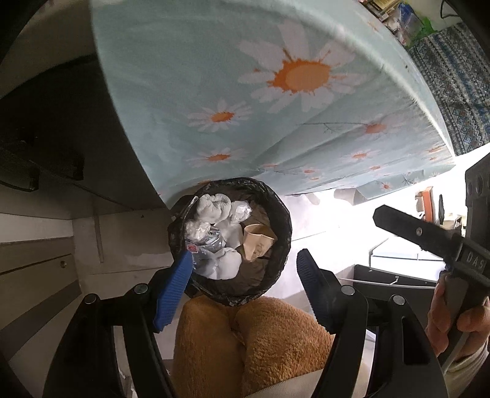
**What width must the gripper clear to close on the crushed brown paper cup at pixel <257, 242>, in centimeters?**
Around 7.1 centimeters

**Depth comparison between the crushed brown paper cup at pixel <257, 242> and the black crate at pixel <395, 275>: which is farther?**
The black crate

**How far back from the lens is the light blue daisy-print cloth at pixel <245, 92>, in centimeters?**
Around 7.7 centimeters

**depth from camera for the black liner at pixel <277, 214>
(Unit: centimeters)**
Around 41.3 centimeters

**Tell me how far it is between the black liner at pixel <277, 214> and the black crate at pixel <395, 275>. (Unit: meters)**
Around 1.000 meters

